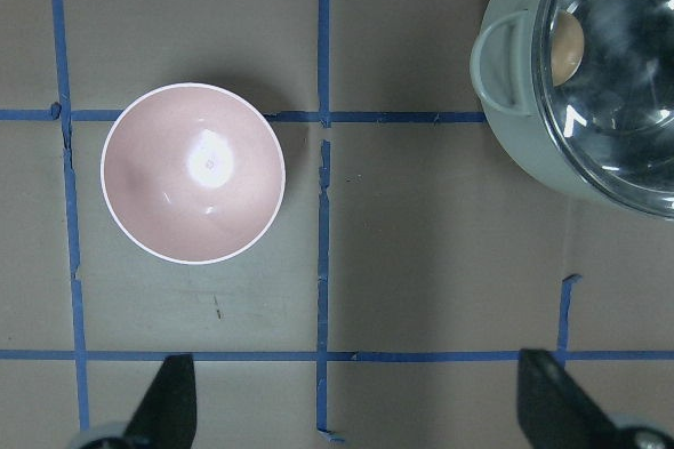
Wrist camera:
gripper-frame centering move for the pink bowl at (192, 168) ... left by 0.123 metres, up by 0.030 metres
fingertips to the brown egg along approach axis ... 0.261 metres
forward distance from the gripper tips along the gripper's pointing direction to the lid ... 0.301 metres
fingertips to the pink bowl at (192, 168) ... 0.357 metres
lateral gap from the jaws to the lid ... right by 0.234 metres
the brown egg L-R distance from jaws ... right by 0.186 metres
